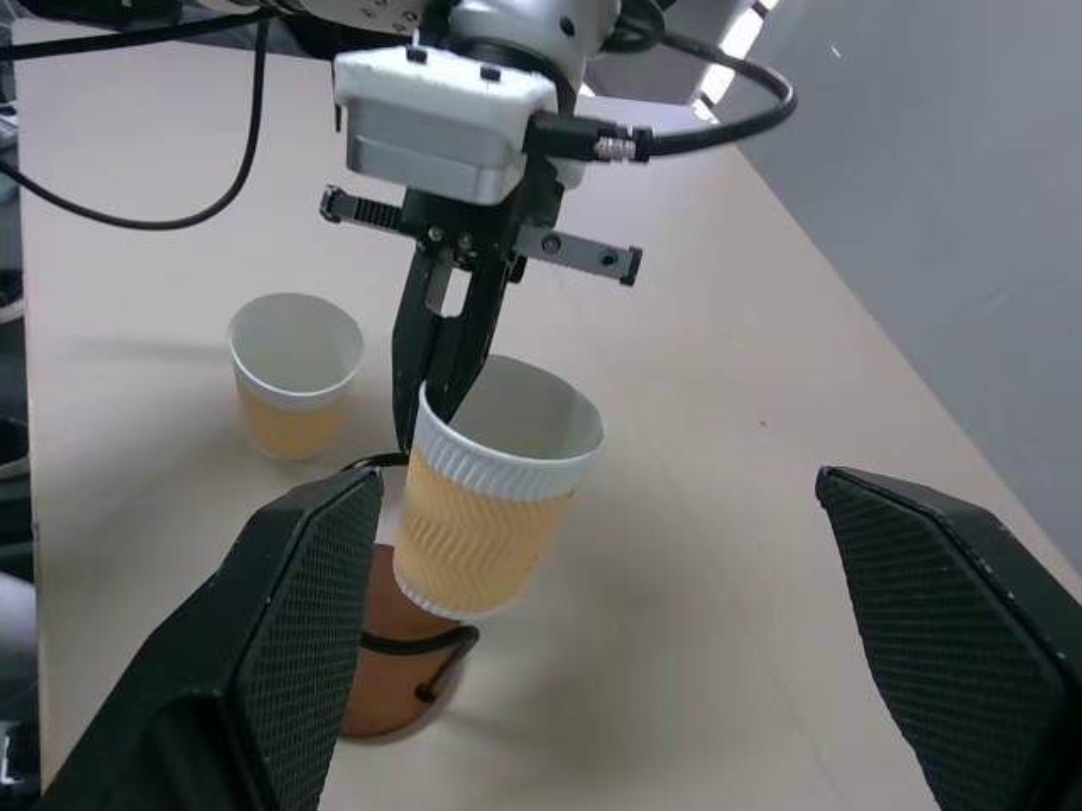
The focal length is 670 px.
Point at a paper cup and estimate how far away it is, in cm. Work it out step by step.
Pixel: (295, 345)
Edges: (288, 295), (313, 454)
Apparent size = √((313 − 288)² + (454 − 295)²) = 161 px
Physical size ≈ 9.6 cm
Depth = focal length × physical size / apparent size = 670 × 9.6 / 161 = 40.0 cm
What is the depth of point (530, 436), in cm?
28.0
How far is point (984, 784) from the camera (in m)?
0.068
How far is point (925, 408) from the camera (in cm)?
67.7
